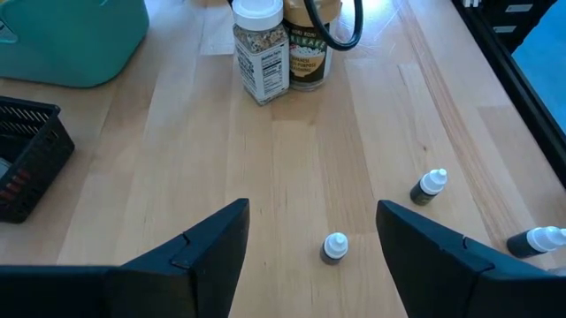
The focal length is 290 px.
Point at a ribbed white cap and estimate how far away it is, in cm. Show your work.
Pixel: (250, 17)
Endpoints: (233, 15), (282, 15)
Size in pixels = 282 - 233 = 49 px
Physical size: about 4.2 cm
Distance = focal length * physical size / size in pixels = 290 * 4.2 / 49 = 24.9 cm
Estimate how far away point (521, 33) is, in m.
0.574
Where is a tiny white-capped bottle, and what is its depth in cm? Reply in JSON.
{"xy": [431, 184], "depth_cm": 23.9}
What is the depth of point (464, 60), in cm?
36.8
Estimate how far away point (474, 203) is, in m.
0.267
